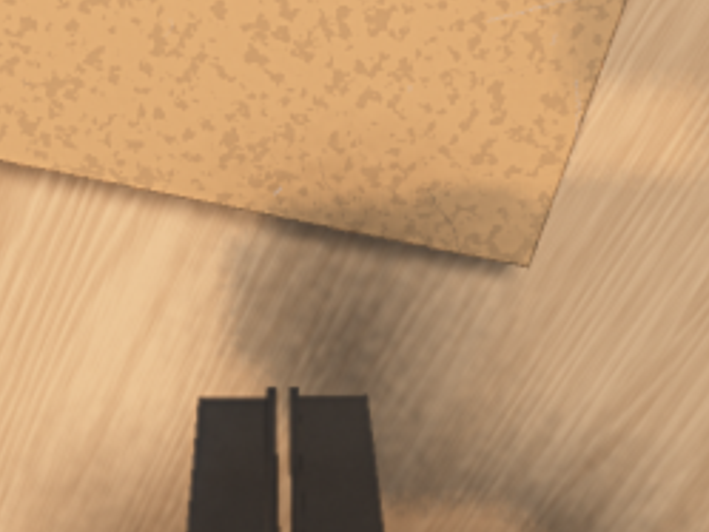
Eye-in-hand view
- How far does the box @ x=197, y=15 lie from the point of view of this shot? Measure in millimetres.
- 173 millimetres from the camera.
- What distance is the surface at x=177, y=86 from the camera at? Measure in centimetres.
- It's roughly 17.9 centimetres from the lens.
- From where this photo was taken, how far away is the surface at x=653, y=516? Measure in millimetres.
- Roughly 259 millimetres.
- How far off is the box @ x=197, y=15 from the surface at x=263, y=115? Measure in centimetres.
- Around 1.9 centimetres, point to point.
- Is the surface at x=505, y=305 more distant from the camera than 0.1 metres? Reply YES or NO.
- YES
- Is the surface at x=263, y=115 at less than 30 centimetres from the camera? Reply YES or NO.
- YES
